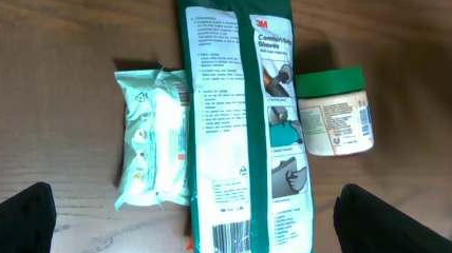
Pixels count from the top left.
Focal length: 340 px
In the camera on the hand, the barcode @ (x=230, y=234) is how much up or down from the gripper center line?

Down by 17.3 cm

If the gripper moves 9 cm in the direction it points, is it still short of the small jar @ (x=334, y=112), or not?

Yes

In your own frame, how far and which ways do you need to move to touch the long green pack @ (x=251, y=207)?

Right by 5.2 cm, down by 15.9 cm, forward by 15.1 cm

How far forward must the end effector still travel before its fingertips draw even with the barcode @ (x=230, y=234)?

Roughly 13.4 cm

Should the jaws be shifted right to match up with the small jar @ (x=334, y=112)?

Yes

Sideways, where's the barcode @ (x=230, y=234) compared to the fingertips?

Right by 3.3 cm

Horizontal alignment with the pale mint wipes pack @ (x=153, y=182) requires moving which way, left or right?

Left

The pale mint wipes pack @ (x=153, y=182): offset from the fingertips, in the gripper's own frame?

Left by 3.4 cm, down by 14.0 cm, forward by 16.0 cm

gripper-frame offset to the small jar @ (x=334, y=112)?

Right by 13.4 cm, down by 9.6 cm, forward by 20.8 cm

